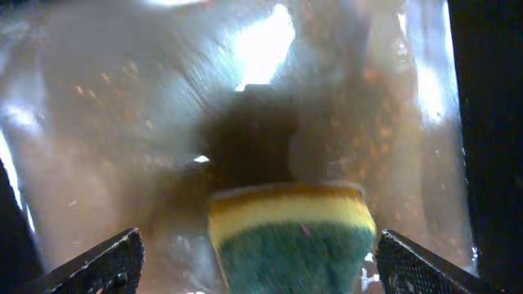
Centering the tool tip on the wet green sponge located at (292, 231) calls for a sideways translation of 12 millimetres to the right.
